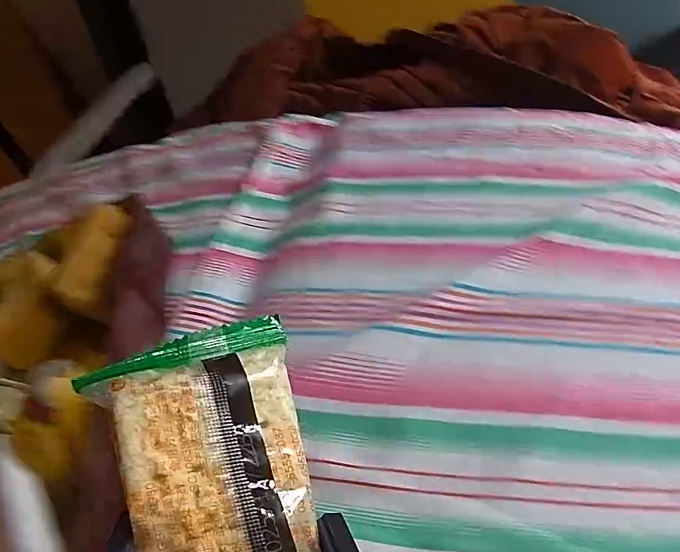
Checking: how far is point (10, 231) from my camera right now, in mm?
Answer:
505mm.
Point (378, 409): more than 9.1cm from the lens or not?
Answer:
Yes.
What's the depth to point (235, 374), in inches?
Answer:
4.5in.
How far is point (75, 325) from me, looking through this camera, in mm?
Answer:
305mm.
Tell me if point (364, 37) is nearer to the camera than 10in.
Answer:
No.
